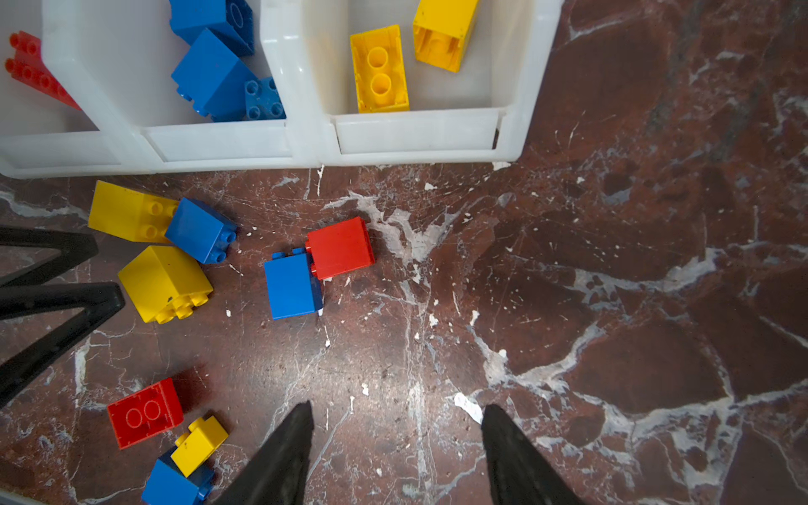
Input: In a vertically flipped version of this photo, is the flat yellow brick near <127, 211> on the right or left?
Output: left
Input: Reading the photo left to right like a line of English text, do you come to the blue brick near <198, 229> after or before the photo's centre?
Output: before
